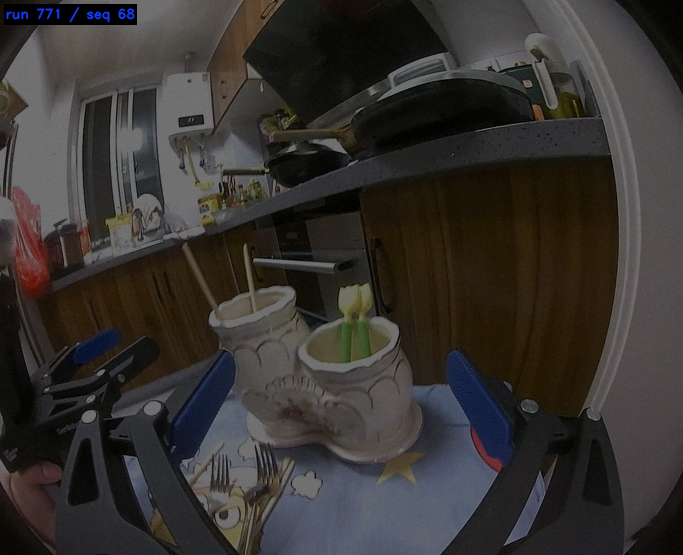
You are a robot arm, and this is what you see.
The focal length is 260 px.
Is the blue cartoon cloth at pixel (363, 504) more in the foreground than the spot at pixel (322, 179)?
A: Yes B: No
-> A
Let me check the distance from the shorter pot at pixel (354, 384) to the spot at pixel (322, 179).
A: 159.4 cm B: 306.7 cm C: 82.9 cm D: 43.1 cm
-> D
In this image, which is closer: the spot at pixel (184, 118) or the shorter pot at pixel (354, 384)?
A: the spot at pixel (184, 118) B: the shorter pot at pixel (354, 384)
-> B
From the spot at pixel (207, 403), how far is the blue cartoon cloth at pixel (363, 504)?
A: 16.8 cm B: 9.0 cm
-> A
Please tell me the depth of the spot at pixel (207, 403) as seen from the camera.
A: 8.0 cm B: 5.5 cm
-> A
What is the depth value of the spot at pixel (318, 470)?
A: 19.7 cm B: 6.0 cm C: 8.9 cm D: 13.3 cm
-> A
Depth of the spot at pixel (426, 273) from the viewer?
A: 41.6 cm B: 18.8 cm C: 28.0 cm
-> A
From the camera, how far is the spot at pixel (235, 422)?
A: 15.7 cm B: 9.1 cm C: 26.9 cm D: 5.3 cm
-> C
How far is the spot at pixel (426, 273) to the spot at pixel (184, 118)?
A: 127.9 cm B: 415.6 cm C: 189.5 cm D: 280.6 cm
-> C
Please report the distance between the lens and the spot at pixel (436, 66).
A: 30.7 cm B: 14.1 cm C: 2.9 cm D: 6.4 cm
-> A
